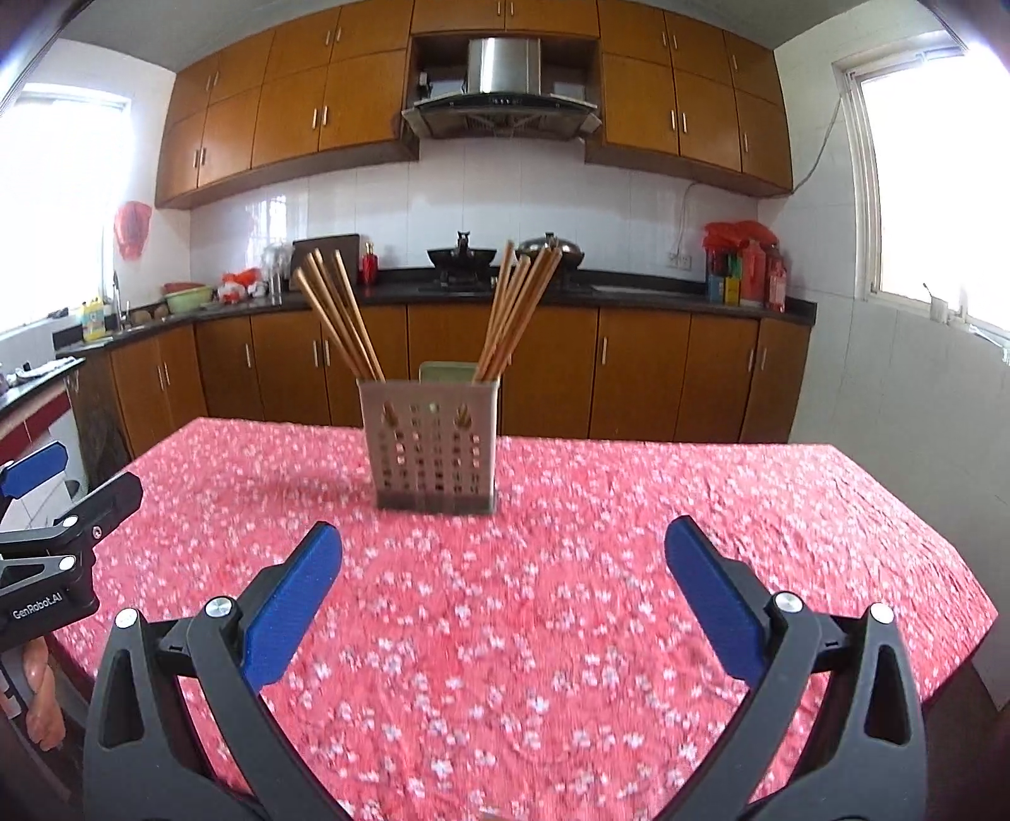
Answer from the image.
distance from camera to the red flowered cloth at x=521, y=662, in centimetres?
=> ~23.6cm.
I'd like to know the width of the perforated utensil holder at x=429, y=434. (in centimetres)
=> ~13.0cm.
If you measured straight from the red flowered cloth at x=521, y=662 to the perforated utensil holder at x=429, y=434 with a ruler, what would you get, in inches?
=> ~8.8in.
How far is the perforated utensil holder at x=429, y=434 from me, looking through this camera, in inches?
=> ~14.7in.
